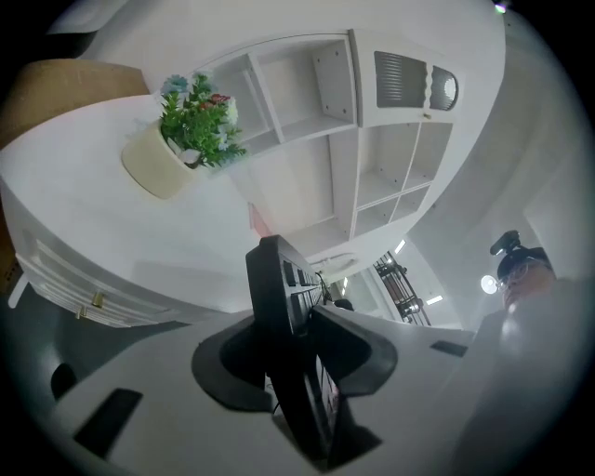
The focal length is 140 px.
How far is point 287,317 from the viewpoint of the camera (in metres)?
0.07

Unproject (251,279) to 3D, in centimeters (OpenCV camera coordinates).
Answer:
(-2.7, 2.6, 8.2)

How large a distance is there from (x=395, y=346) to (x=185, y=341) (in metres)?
0.10

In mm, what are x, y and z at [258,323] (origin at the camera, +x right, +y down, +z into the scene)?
(-22, 52, 76)

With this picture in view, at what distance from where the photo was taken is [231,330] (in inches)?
2.59

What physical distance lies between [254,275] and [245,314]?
1.28 inches

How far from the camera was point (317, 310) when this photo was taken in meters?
0.09

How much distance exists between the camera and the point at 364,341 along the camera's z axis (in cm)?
5.4

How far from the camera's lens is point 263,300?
78 millimetres

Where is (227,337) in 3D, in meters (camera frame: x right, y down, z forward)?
(-0.035, 0.051, 0.058)

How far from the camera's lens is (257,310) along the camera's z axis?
3.05 inches

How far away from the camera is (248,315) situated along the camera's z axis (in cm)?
8.6

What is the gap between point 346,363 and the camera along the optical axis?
0.199ft

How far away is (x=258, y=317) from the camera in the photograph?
76 millimetres
